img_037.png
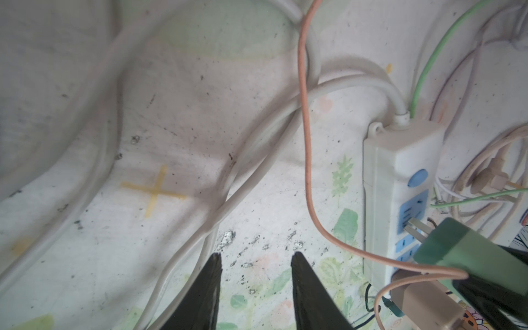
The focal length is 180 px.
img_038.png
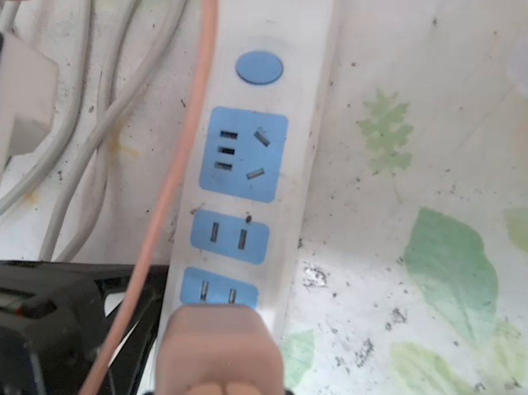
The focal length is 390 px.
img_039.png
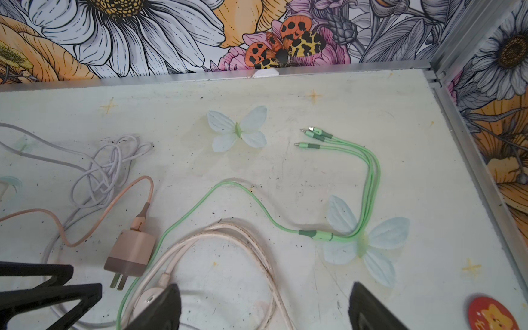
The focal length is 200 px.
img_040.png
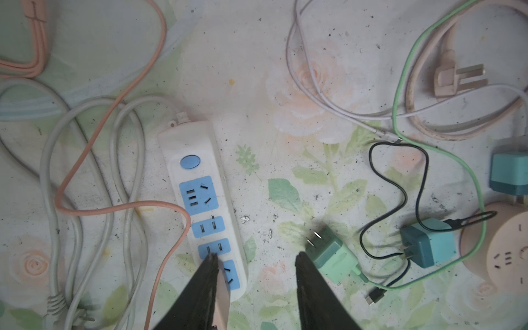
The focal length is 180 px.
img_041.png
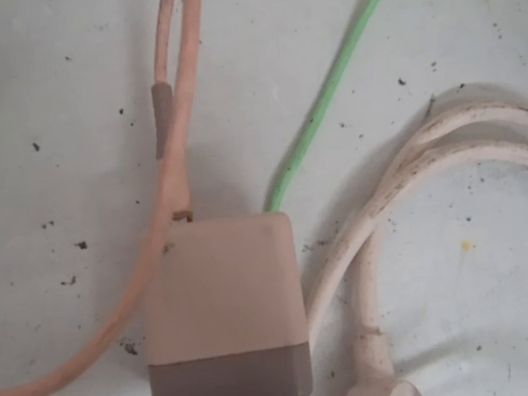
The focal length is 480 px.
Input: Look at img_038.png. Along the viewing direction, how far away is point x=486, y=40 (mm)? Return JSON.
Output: {"estimate_mm": 170}
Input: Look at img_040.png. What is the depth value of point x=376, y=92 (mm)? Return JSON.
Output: {"estimate_mm": 218}
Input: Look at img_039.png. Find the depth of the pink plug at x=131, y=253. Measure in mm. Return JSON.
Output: {"estimate_mm": 228}
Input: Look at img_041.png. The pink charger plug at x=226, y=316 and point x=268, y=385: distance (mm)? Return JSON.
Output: {"estimate_mm": 19}
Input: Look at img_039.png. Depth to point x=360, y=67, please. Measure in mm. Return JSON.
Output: {"estimate_mm": 414}
